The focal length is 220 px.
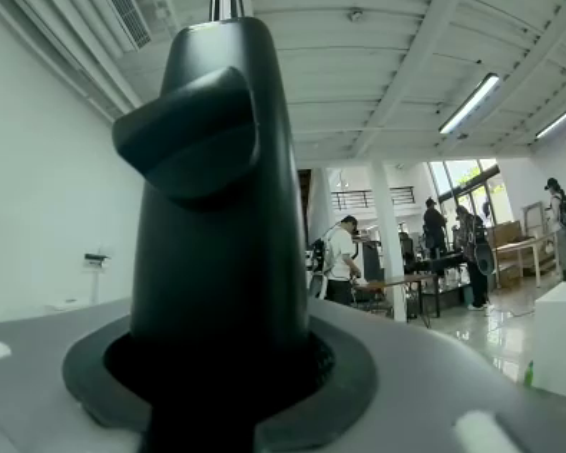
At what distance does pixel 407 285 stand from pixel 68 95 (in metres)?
4.904

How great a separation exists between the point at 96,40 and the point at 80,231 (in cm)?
158.5

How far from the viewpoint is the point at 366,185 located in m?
4.529

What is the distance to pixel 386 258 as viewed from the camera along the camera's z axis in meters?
3.431

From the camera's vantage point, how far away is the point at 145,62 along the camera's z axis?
4.285 feet

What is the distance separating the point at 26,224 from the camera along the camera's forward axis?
0.801 meters

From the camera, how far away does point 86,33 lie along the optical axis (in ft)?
2.194

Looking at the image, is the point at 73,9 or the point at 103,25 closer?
the point at 73,9

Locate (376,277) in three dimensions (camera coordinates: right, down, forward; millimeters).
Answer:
(1509, 833, 3569)

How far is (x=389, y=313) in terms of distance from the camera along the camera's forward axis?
315.5 centimetres

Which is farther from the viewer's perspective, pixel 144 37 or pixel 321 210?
pixel 321 210

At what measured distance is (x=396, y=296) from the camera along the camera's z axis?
10.679 ft

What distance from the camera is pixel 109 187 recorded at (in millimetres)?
1710

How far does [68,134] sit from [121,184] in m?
0.861

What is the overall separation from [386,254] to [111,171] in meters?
3.907

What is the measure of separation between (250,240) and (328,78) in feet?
8.176

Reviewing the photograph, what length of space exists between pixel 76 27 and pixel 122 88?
2.078 ft

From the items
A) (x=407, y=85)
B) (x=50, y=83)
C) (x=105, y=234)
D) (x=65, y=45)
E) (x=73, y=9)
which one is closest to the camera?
(x=73, y=9)

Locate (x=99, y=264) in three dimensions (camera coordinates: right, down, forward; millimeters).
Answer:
(-1640, 435, 1541)

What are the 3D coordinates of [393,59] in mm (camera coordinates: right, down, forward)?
(1223, -1573, 1763)

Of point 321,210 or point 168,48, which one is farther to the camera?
point 321,210

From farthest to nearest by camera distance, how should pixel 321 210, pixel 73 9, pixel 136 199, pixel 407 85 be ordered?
pixel 321 210 → pixel 136 199 → pixel 407 85 → pixel 73 9

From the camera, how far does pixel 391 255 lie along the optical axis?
130.98 inches
